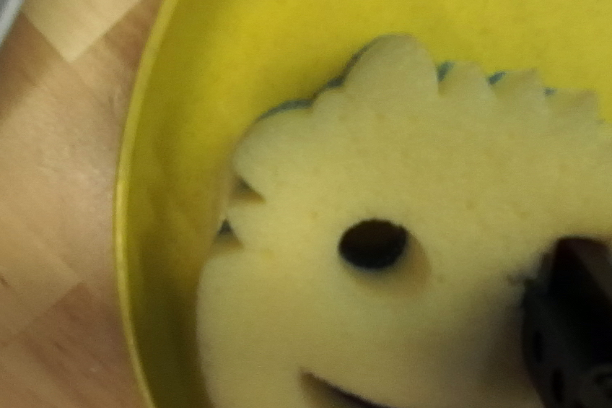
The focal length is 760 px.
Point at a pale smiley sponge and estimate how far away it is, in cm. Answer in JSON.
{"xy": [419, 177], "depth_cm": 14.3}
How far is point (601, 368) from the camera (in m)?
0.12
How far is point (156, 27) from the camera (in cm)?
14.7
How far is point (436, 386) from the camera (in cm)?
15.9
